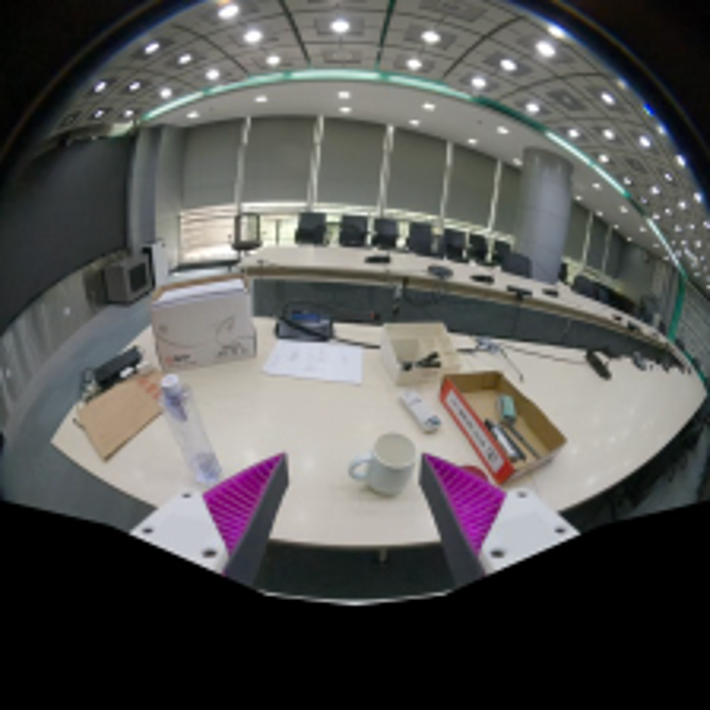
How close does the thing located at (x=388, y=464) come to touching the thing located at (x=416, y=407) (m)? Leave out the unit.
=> 0.141
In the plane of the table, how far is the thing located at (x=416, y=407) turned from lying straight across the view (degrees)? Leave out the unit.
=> 69
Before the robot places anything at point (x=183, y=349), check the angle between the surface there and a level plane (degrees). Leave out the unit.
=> 89
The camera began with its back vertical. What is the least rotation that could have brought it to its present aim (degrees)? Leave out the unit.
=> 31
